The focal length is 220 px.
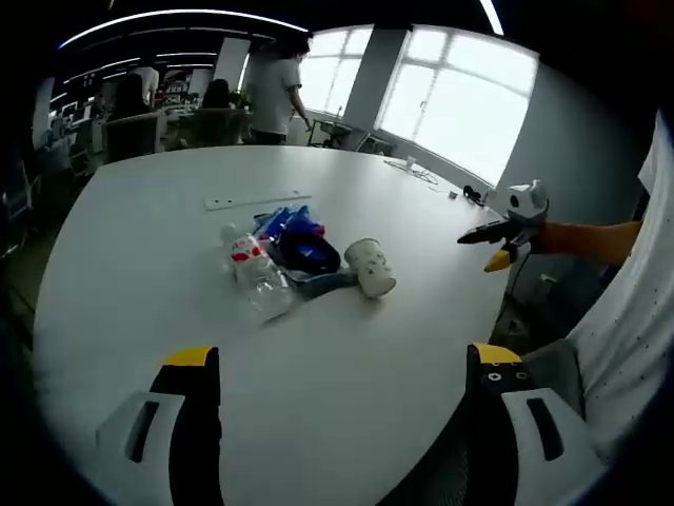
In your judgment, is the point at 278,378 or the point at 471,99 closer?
the point at 278,378

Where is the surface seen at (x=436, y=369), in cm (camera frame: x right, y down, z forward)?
(13.6, 17.1, 27.1)

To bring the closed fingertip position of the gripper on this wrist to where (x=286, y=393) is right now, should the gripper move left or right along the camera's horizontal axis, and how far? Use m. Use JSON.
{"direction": "left", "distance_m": 0.058}

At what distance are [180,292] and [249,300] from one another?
0.346 feet

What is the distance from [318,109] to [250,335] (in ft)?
13.22

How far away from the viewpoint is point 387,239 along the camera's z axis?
53.3 centimetres

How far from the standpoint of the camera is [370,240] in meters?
0.37

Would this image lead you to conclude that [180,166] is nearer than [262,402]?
No

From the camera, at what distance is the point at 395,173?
1.24 m

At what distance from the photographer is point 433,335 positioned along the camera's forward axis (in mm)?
323

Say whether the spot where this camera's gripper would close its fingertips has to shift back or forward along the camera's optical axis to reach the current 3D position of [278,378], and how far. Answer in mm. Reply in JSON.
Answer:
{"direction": "forward", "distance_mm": 86}

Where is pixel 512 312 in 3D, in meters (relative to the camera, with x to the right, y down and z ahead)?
(1.773, 0.635, 1.768)

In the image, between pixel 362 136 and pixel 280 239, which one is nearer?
pixel 280 239

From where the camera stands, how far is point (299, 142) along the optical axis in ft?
10.90

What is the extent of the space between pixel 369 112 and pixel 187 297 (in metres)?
3.12

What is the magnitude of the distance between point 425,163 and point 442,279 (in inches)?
88.94

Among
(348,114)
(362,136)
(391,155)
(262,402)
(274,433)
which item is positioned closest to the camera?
(274,433)

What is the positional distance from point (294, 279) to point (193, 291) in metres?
0.15

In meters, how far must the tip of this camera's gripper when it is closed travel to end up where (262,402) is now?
0.15

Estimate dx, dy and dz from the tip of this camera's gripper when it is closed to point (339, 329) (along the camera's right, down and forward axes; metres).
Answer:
(-0.002, 0.056, 0.168)

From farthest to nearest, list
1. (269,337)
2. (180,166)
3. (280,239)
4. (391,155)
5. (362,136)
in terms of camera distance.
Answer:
(391,155)
(362,136)
(180,166)
(280,239)
(269,337)

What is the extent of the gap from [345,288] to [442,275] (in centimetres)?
25.3

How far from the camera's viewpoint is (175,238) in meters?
0.32

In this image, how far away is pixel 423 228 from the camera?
669 mm

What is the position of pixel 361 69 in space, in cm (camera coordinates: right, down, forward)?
(27.4, -266.2, 242.8)

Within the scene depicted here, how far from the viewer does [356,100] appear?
267.1 cm

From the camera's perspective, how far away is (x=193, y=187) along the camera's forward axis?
0.48 meters
